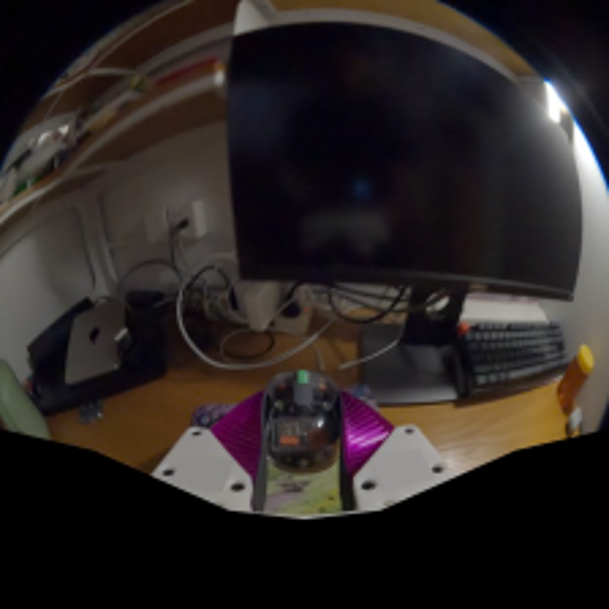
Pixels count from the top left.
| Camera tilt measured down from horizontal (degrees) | 32 |
